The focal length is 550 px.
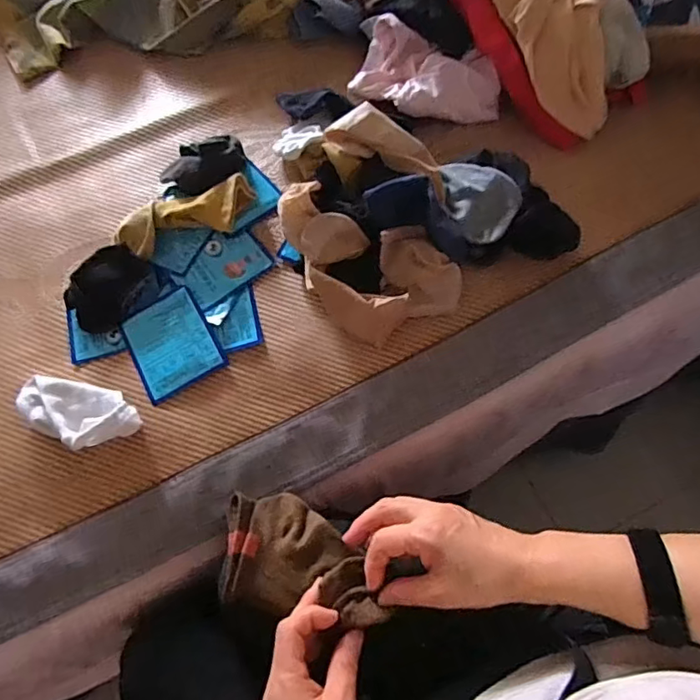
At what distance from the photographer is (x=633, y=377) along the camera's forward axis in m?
0.677

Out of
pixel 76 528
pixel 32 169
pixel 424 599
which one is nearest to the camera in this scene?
pixel 424 599

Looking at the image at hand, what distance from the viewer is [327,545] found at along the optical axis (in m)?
0.485

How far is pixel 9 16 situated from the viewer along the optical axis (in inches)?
30.45

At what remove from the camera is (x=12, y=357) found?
1.942 feet

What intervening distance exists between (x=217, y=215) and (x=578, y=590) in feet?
1.642

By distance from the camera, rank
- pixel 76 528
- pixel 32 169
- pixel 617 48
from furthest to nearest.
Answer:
1. pixel 32 169
2. pixel 617 48
3. pixel 76 528

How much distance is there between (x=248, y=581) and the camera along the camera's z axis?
0.476 meters

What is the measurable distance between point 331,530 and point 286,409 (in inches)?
5.34

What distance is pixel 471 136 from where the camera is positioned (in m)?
0.676

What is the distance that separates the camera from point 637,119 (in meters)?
0.657

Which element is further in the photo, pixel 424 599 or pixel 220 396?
pixel 220 396

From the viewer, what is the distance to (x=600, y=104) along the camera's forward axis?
61.5 cm

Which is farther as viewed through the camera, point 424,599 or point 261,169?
point 261,169

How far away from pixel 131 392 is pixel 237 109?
1.315 feet

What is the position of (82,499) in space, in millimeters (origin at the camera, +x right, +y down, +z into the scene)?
(-262, 146, 547)

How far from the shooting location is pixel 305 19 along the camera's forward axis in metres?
0.722

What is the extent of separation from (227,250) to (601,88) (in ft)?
1.517

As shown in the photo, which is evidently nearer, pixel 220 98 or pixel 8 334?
pixel 8 334

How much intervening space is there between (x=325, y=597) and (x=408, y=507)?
0.098 metres

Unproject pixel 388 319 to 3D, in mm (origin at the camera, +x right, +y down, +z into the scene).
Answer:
(39, -31, 551)

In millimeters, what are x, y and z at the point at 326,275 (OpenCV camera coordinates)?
(-24, -76, 551)

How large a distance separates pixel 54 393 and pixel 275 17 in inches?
22.06
